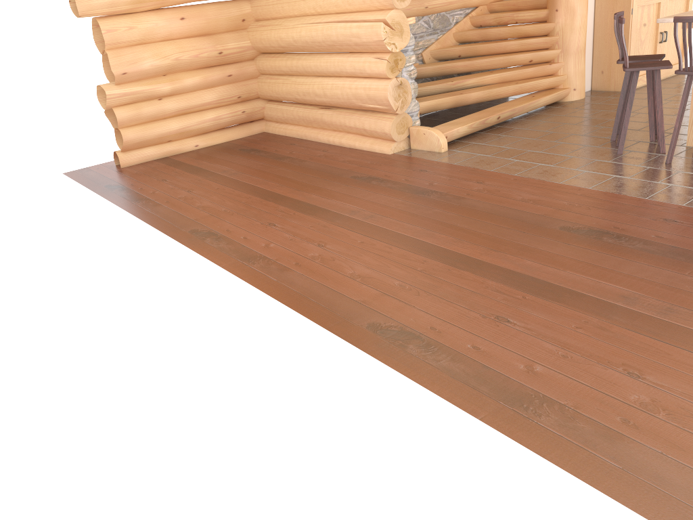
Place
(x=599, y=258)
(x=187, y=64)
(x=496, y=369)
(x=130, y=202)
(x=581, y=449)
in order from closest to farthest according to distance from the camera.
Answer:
(x=581, y=449) < (x=496, y=369) < (x=599, y=258) < (x=130, y=202) < (x=187, y=64)

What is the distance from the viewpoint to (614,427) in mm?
2596

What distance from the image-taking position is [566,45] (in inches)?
341

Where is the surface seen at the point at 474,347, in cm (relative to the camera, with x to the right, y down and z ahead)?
(70, 48, 329)

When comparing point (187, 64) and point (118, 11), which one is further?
point (187, 64)

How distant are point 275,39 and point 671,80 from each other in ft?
20.4

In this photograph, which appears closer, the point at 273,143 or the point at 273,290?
the point at 273,290

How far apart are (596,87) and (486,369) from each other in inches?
306

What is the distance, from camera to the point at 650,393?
2.77 metres

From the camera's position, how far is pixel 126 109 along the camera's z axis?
831cm

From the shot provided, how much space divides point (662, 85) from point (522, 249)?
6.47 m

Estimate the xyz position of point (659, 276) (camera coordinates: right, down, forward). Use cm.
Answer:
(196, 10, 376)

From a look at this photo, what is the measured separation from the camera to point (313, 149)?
26.6 feet

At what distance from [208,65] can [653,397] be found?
7821 millimetres

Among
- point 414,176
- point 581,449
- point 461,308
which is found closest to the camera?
point 581,449

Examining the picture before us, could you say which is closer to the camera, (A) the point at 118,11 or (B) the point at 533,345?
(B) the point at 533,345

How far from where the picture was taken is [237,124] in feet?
30.8

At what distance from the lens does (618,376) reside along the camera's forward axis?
291cm

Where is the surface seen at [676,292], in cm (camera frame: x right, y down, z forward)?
(195, 19, 356)

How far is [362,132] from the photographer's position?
7712mm

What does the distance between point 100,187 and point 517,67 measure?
6.08 metres

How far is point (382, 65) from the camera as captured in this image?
6.96m

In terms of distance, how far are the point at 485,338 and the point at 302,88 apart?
5979 millimetres
